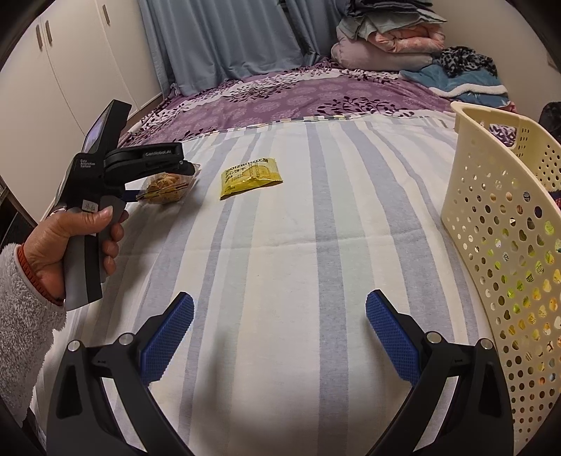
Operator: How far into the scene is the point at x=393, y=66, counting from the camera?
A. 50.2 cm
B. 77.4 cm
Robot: B
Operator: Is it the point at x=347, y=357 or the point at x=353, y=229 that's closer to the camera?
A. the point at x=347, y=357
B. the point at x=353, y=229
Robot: A
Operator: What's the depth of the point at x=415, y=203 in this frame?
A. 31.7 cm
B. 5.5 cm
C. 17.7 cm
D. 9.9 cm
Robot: C
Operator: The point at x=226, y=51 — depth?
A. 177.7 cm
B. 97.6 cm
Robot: B
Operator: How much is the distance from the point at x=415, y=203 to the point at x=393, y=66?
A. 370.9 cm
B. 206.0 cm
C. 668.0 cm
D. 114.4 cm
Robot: D
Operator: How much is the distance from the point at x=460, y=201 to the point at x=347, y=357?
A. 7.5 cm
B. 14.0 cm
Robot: B
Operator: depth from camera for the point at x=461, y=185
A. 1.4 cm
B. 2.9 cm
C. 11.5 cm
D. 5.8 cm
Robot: C
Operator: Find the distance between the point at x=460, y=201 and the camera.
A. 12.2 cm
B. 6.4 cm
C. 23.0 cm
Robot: A
